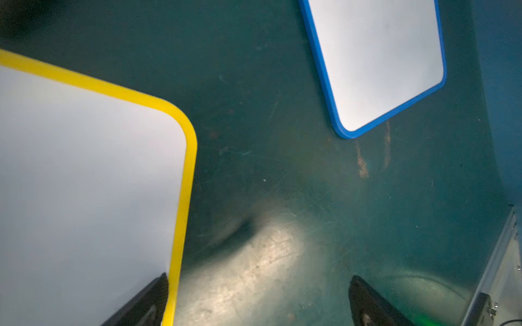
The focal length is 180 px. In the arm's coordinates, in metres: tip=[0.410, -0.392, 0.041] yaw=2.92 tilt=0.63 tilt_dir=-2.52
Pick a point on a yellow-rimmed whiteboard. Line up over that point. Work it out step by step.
Yellow-rimmed whiteboard: at (98, 145)
Where the gripper would land: (241, 253)
Gap right in the picture ≈ -0.071 m
Gap up in the picture ≈ 0.062 m
Picture right, in the arm's axes = (cos(yaw), sin(yaw)) = (cos(2.92), sin(2.92)) = (-0.976, 0.220)
Picture up, in the arm's axes = (-sin(yaw), cos(yaw)) = (-0.220, -0.976)
Move = gap right * picture right + gap up * picture up = -0.071 * (-0.976, 0.220) + 0.062 * (-0.220, -0.976) = (0.056, -0.076) m
Goal = tip + move = (0.410, -0.392) + (0.056, -0.076) = (0.466, -0.468) m
Length of the move = sqrt(0.056^2 + (-0.076)^2) = 0.094 m
Lined up before moving (within 0.02 m)? 0.094 >= 0.02, so no
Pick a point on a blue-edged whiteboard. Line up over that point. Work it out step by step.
Blue-edged whiteboard: at (376, 41)
Where the gripper would land: (241, 253)
Gap right in the picture ≈ 0.129 m
Gap up in the picture ≈ 0.159 m
Picture right, in the arm's axes = (cos(yaw), sin(yaw)) = (cos(2.92), sin(2.92)) = (-0.976, 0.220)
Picture up, in the arm's axes = (-sin(yaw), cos(yaw)) = (-0.220, -0.976)
Move = gap right * picture right + gap up * picture up = 0.129 * (-0.976, 0.220) + 0.159 * (-0.220, -0.976) = (-0.161, -0.127) m
Goal = tip + move = (0.410, -0.392) + (-0.161, -0.127) = (0.249, -0.519) m
Length of the move = sqrt((-0.161)^2 + (-0.127)^2) = 0.205 m
Lined up before moving (within 0.02 m)? 0.205 >= 0.02, so no
